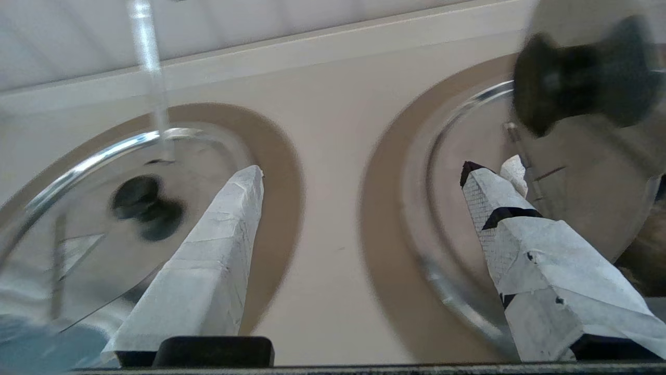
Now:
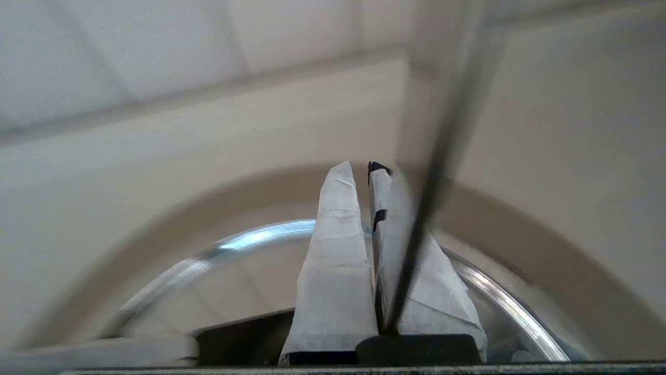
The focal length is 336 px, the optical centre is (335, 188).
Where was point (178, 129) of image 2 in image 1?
[479, 35]
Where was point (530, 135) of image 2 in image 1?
out of view
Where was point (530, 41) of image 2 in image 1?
out of view
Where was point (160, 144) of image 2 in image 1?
[463, 45]
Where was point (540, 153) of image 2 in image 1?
out of view
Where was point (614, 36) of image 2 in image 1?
out of view
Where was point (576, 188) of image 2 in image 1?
out of view
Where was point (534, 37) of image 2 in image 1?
out of view
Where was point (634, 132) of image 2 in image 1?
out of view
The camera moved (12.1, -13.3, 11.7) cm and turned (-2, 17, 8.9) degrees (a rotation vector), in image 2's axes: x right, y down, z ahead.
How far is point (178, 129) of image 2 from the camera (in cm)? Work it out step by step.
In image 1: (479, 35)
Lens distortion: small
With the camera's turn undone = (479, 35) rotated by (2, -17, -8.9) degrees = (349, 19)
Disparity in x = 349 − 178 = 171 px
Pixels from centre = 349 − 335 = 14 px
Depth = (focal length × move right − pixels from centre × move ahead) ÷ disparity = (336 × 12.1 − 14 × 11.7) ÷ 171 = (4065.6 − 163.8) ÷ 171 = 3901.8 ÷ 171 = 22.8 cm
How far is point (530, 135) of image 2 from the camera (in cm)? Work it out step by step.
In image 1: out of view, so can't triangulate
Depth by eye ≈ 21.1 cm
